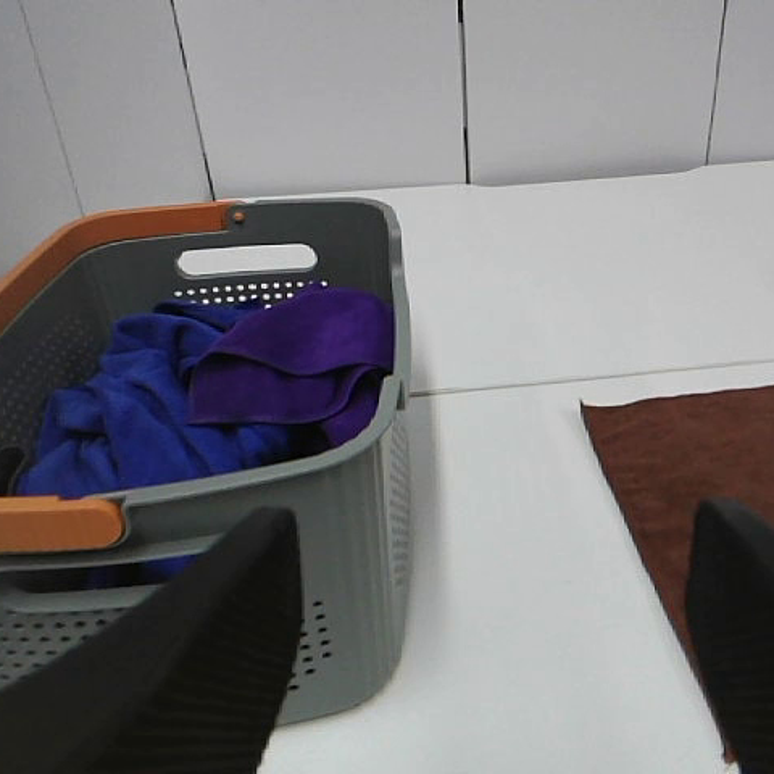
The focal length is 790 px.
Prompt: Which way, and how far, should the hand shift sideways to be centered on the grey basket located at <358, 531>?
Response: left 6.2 cm

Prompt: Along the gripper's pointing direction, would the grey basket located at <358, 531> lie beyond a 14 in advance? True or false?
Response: false

